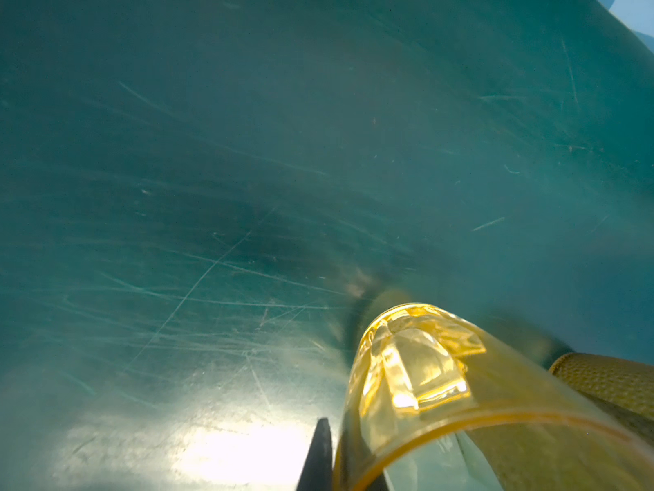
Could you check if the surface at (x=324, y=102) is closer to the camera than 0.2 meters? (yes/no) Yes.
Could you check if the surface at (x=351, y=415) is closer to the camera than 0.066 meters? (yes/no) No.
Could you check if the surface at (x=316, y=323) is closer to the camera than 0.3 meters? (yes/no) Yes.
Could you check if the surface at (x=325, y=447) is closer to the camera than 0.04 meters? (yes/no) No.
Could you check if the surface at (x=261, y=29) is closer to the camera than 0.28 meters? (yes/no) Yes.
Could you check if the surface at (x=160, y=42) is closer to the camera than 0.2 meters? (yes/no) Yes.
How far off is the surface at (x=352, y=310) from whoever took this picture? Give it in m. 0.146 meters.
